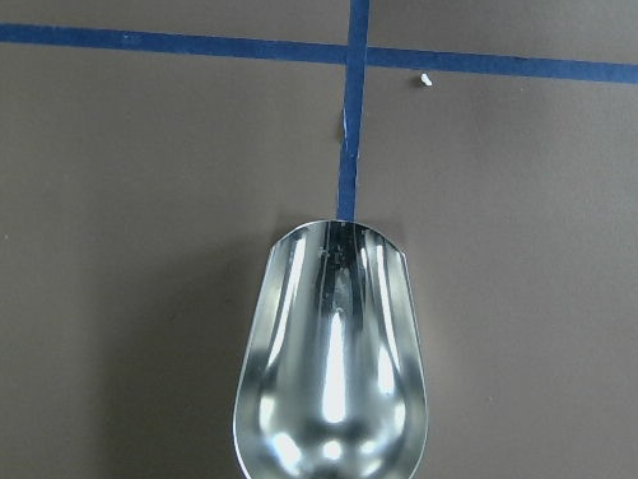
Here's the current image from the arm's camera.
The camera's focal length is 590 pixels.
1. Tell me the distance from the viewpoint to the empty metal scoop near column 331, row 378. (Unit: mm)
Its depth is about 310 millimetres.
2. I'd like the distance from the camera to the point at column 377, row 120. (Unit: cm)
31.3 centimetres from the camera.
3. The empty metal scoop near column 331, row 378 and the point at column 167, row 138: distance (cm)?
Roughly 15.5 centimetres in a straight line.
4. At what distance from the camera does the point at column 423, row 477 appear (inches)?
Close to 13.4 inches.
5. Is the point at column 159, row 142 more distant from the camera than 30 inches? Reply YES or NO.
NO
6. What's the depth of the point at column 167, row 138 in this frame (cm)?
Looks like 32.0 centimetres.
